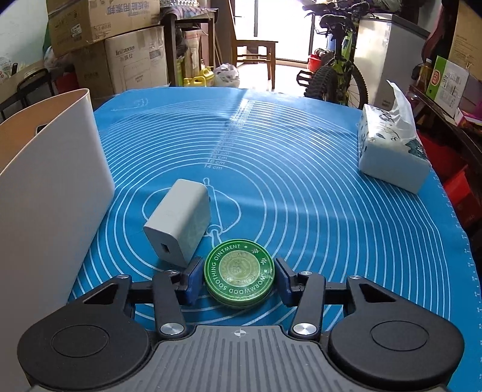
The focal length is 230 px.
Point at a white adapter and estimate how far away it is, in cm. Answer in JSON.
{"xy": [176, 226], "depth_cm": 14.0}
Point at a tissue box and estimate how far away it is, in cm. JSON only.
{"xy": [397, 159], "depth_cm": 20.8}
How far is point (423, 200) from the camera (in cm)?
21.9
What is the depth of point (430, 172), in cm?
25.8
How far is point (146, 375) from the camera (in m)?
0.039
